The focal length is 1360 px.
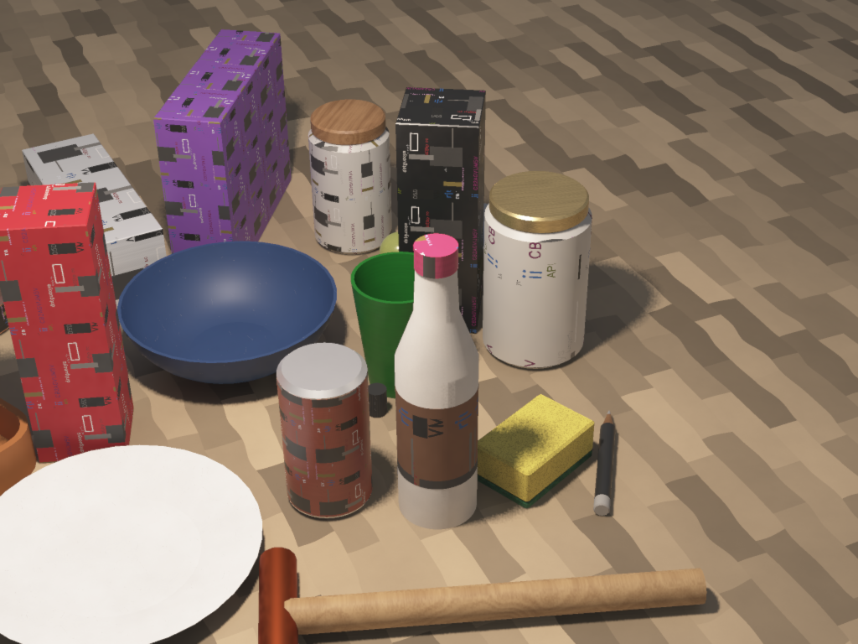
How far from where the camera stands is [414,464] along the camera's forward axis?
98.9cm

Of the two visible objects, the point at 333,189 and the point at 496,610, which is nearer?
the point at 496,610

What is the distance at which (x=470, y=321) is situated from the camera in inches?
47.96

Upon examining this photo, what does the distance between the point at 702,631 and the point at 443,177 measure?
0.428 m

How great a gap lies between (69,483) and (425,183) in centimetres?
37.7

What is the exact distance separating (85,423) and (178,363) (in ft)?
0.296

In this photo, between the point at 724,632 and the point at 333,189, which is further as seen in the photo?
the point at 333,189

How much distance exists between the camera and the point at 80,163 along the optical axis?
1348 millimetres

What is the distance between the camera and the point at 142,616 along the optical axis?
3.082 ft

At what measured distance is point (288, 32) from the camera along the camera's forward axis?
1793 mm

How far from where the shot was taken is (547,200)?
111.7 cm

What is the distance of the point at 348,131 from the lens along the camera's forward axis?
1260 millimetres

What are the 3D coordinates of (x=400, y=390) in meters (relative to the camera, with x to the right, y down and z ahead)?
(-0.020, 0.048, 0.963)

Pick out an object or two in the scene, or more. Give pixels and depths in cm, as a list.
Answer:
- can [325,429]: 97.5 cm
- cap [377,400]: 111.7 cm

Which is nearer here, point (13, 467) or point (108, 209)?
point (13, 467)

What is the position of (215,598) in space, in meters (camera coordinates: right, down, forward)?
(-0.147, 0.191, 0.941)

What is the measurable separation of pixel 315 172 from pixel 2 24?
29.29 inches

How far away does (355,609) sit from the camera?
0.922 meters
